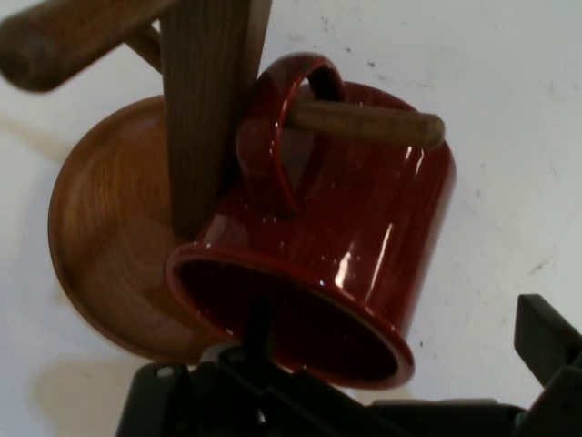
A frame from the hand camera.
A string stretched from the spot at (138, 286) to the spot at (507, 393) would measure 204 millimeters.
A string stretched from the spot at (14, 130) to the spot at (433, 156) would measure 235 millimeters.
A string stretched from the spot at (506, 111) to the spot at (449, 122) would measure 44 millimeters.
The spot at (449, 122) lies at roughly 363 millimeters from the camera.
The spot at (515, 158) has a depth from the camera of 360 millimeters.
The distance from the camera to the spot at (507, 393) comes out to 301 millimeters.
Depth comparison of the spot at (138, 286) and the spot at (433, 156): the farther is the spot at (138, 286).
The spot at (506, 111) is at a depth of 374 millimeters.
